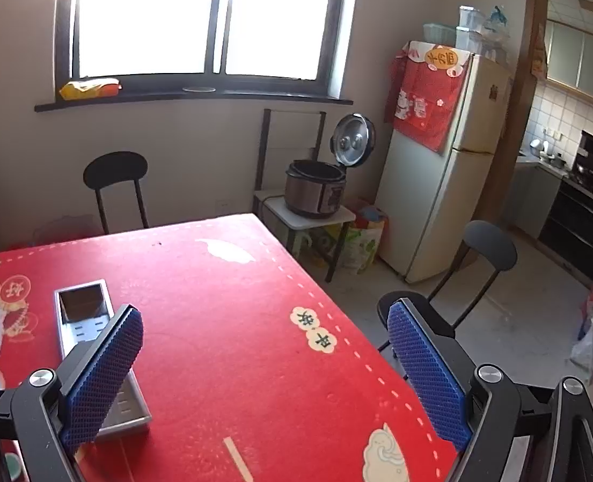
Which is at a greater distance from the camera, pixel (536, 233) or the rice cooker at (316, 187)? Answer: Looking at pixel (536, 233) and the rice cooker at (316, 187), the one further back is pixel (536, 233).
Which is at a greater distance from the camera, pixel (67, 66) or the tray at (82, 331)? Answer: Looking at pixel (67, 66) and the tray at (82, 331), the one further back is pixel (67, 66).
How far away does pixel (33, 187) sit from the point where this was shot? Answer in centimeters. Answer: The estimated depth of pixel (33, 187) from the camera is 104.6 cm.
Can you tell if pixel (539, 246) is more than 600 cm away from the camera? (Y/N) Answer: N
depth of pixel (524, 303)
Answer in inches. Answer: The camera is separated from pixel (524, 303) by 78.0 in.
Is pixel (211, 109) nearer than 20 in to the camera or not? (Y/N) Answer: N
